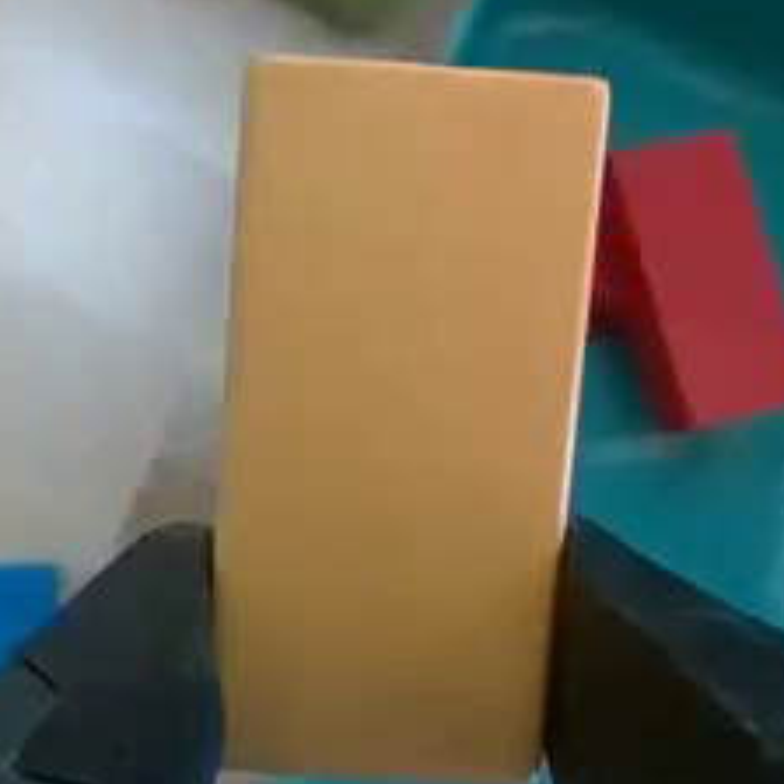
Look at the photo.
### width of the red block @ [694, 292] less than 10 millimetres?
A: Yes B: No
B

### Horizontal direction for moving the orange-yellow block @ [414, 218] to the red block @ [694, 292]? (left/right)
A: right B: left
A

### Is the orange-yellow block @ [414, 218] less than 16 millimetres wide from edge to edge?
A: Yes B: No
B

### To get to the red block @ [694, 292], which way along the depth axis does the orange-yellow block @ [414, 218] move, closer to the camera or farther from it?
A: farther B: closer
A

